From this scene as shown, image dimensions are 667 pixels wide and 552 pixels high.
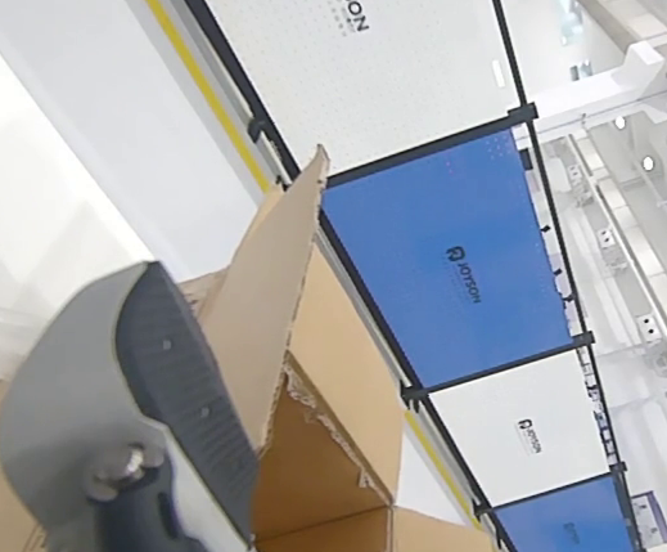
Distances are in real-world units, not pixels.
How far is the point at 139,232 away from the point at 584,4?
11.083m

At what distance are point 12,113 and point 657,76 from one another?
11.089 m

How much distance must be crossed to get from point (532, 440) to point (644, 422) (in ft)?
18.613

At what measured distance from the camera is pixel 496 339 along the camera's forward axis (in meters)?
3.354

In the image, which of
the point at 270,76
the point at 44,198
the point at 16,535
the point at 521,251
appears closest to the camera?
the point at 16,535

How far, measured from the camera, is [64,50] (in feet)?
5.885

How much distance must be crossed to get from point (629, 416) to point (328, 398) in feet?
30.572

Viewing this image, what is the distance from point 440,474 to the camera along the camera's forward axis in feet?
12.691

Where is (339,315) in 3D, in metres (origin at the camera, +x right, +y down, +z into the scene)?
(0.007, 0.037, 0.595)

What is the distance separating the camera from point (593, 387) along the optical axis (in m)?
3.523

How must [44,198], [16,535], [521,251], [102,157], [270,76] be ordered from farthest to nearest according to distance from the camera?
[521,251], [270,76], [102,157], [44,198], [16,535]

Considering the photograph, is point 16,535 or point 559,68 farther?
point 559,68

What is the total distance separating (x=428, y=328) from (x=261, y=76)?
156.0 centimetres

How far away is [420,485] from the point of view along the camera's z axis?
3.478 metres

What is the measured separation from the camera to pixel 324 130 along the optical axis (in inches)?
104.27

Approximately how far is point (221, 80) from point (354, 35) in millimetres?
561

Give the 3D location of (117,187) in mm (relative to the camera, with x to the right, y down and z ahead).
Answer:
(-575, -242, 1831)

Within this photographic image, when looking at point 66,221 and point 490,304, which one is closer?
point 66,221

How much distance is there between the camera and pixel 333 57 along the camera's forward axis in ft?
8.032

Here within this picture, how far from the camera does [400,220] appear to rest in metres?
2.909

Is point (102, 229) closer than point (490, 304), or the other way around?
point (102, 229)

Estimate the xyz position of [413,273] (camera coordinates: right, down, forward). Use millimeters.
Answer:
(402, -15, 3103)

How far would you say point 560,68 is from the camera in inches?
399.17
